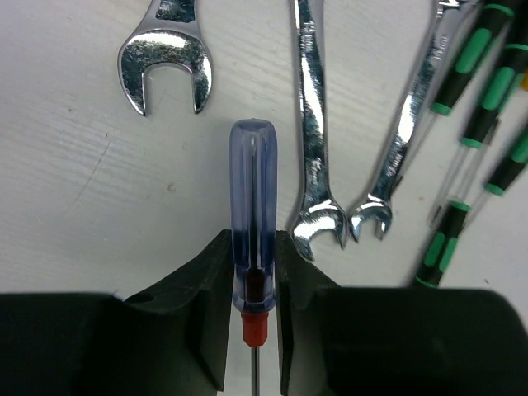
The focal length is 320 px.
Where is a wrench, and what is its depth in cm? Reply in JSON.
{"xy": [166, 39], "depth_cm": 12.9}
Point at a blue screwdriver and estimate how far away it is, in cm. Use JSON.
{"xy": [253, 138], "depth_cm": 12.2}
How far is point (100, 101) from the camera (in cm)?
13.3
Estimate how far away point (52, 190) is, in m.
0.140
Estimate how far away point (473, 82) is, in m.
0.164
